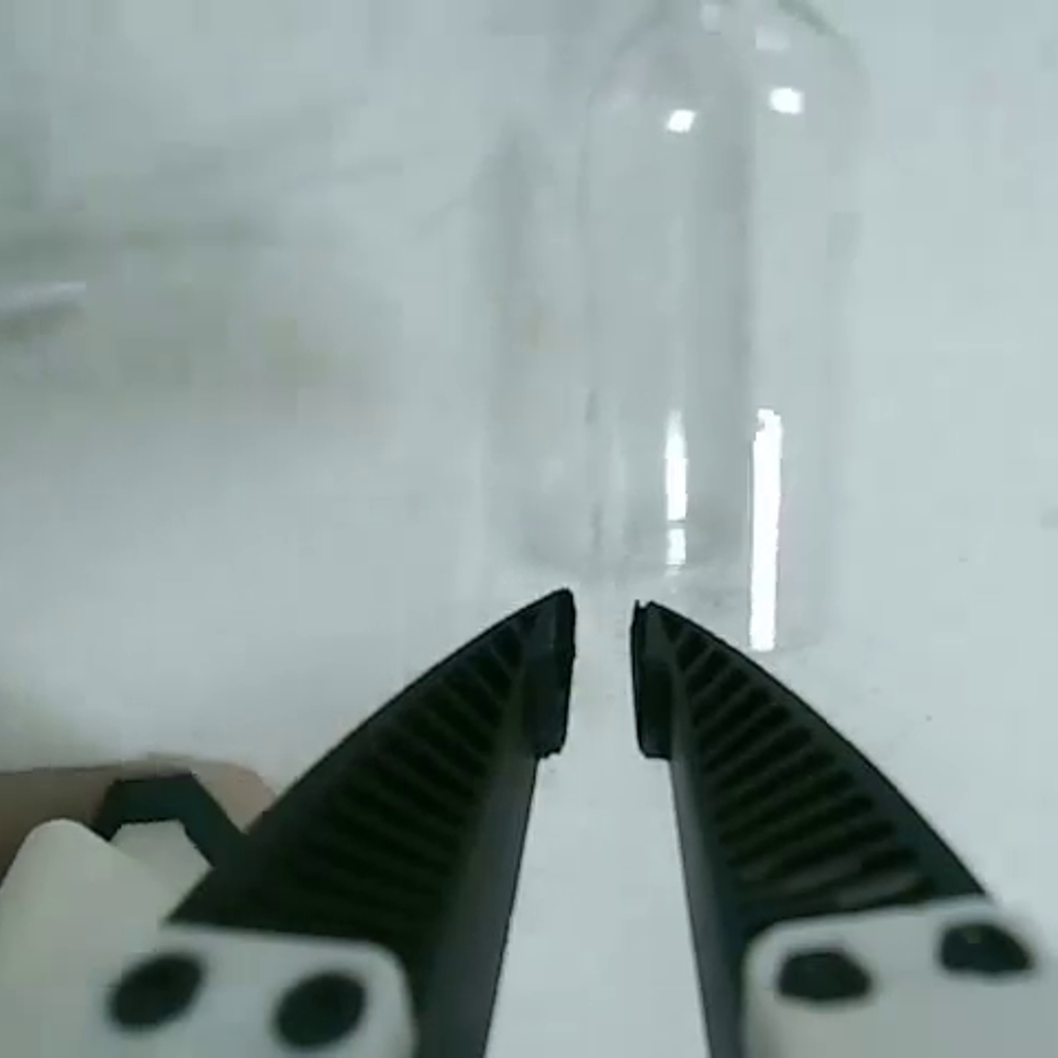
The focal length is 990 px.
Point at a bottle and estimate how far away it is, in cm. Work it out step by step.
Location: (721, 164)
Edges: (589, 313), (840, 330)
Span in the image = √((840 - 589)² + (330 - 313)²) = 252 px
Actual span ≈ 4.9 cm
Depth = focal length × actual span / span in the image = 990 × 4.9 / 252 = 19.2 cm
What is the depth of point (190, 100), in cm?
15.3
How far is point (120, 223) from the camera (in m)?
0.155
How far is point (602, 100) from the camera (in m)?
0.168
